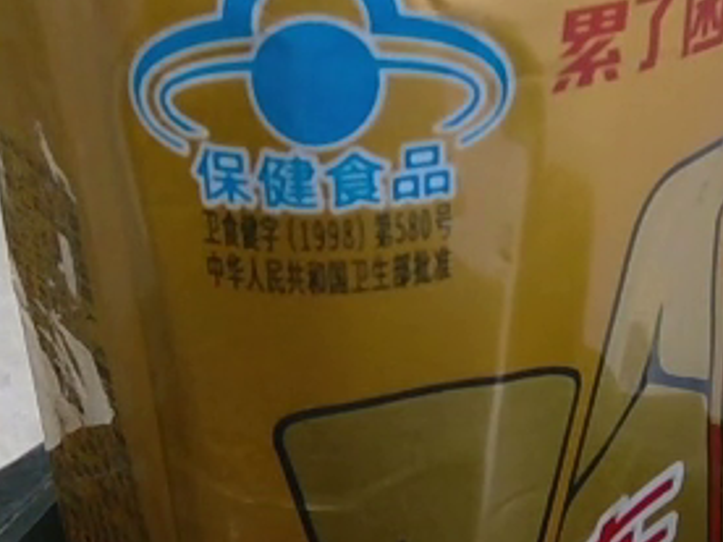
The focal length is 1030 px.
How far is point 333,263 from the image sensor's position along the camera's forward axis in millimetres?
62

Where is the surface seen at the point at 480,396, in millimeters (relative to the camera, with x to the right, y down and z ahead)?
(8, 8, 67)

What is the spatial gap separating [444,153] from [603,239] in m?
0.014

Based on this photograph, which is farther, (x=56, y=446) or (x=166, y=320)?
(x=56, y=446)

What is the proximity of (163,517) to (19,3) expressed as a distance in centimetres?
3.7

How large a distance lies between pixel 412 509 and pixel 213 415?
0.049ft

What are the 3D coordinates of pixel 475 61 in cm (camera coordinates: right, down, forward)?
(0.7, -1.2, 5.8)

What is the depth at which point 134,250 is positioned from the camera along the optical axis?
0.215ft

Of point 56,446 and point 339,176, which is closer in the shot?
point 339,176

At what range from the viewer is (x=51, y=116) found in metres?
0.065

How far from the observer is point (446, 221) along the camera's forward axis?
0.203 feet

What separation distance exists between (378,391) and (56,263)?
0.024m

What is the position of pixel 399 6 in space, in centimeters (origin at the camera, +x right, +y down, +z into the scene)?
(0.2, -1.4, 5.6)

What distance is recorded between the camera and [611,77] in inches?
2.48

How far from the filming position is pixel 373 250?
0.202ft

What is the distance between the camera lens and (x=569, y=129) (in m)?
0.063

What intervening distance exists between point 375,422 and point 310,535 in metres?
0.010

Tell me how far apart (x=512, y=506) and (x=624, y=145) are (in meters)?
0.026

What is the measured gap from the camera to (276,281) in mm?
63

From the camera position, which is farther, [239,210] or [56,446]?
[56,446]

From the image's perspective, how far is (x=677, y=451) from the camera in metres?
0.084
